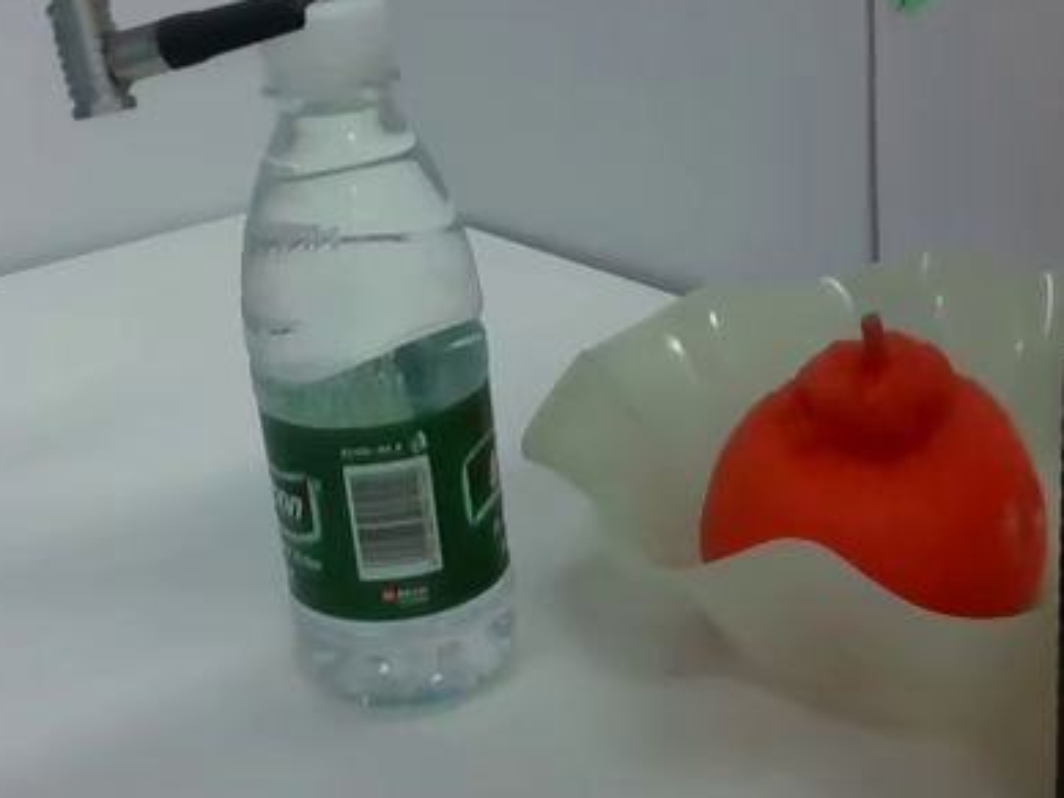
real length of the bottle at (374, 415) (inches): 7.0
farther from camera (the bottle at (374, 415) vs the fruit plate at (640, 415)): fruit plate
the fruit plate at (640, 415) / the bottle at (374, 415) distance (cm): 11.9
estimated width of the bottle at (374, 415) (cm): 5.8
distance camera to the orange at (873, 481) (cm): 41.5
